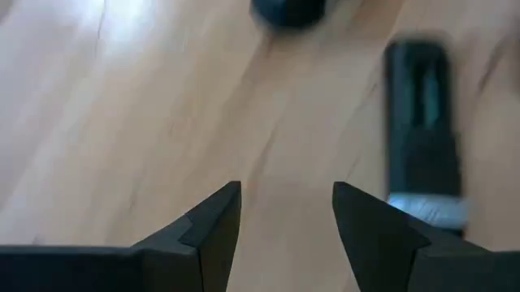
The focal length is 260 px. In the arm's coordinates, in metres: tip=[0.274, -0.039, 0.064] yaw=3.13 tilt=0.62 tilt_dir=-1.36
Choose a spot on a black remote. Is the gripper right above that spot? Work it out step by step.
Black remote: at (422, 122)
Going straight down, the gripper lands at: (293, 203)
Gap right in the image ≈ 0.082 m
Gap up in the image ≈ 0.048 m
Image right, in the arm's axes = (cos(yaw), sin(yaw)) = (cos(3.13), sin(3.13)) = (-1.000, 0.012)
Image up, in the arm's axes = (-sin(yaw), cos(yaw)) = (-0.012, -1.000)
Move = gap right × image right + gap up × image up = 0.082 × (-1.000, 0.012) + 0.048 × (-0.012, -1.000) = (-0.083, -0.047) m
Target = tip + move = (0.274, -0.039) + (-0.083, -0.047) = (0.191, -0.086) m
Length of the move = √((-0.083)² + (-0.047)²) = 0.095 m
Lined up (within 0.02 m)? 0.095 ≥ 0.02, so no
